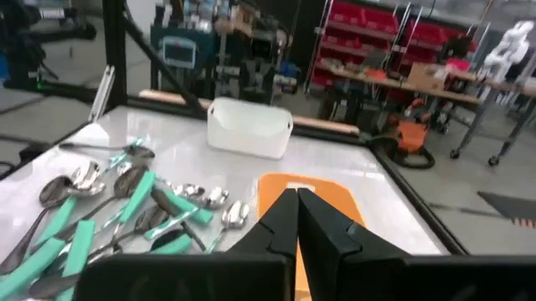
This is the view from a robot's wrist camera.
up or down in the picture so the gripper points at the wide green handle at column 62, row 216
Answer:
The answer is down.
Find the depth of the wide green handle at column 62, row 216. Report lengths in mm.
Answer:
The depth is 347 mm.
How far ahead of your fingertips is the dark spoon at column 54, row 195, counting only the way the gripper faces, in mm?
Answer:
232 mm more.
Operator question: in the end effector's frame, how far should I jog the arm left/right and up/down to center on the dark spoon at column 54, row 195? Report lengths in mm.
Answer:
It's 308 mm left and 132 mm down in the gripper's frame.
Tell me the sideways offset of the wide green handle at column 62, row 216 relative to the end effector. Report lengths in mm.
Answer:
From here, 278 mm left.
